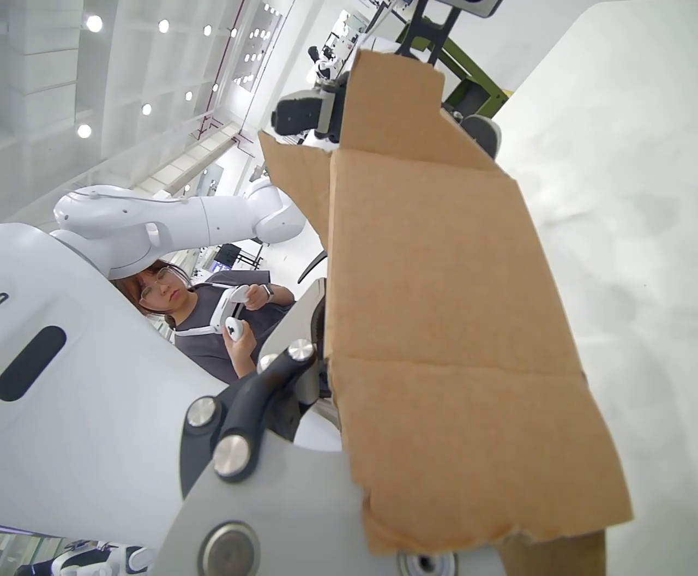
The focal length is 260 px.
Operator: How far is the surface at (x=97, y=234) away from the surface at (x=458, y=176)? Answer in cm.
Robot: It's about 45.7 centimeters.
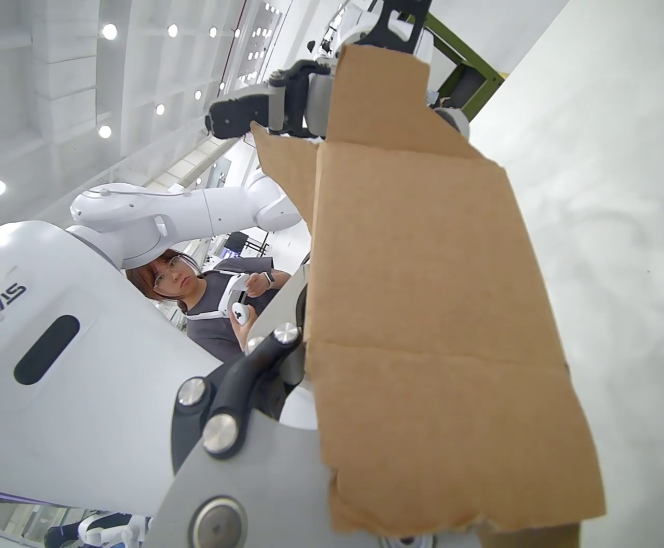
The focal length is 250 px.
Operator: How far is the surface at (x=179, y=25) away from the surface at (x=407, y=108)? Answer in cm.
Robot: It's about 661.1 centimeters.
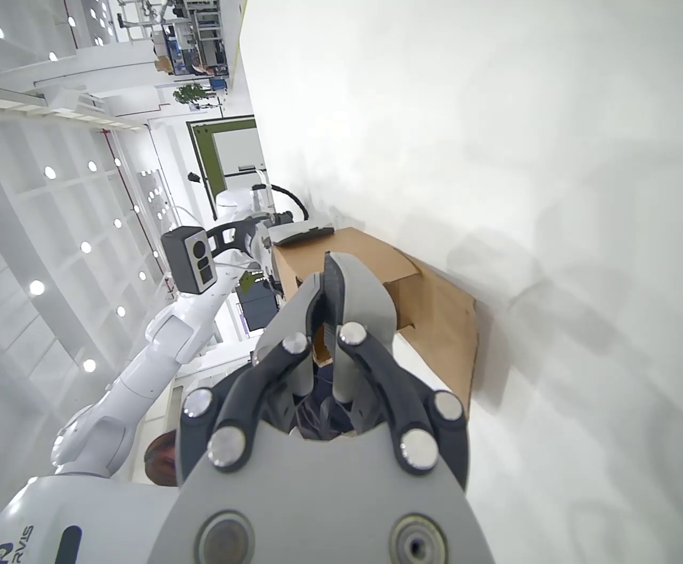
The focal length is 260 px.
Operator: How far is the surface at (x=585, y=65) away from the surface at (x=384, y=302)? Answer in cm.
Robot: It's about 9.4 centimeters.
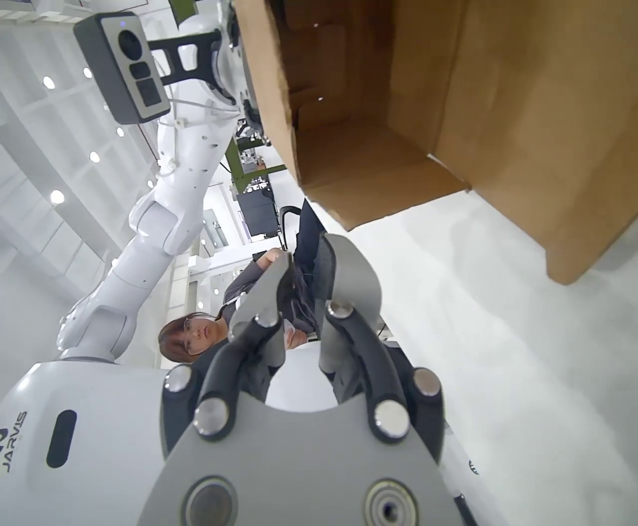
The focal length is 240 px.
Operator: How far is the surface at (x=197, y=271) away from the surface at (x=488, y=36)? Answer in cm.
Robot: It's about 707.2 centimeters.
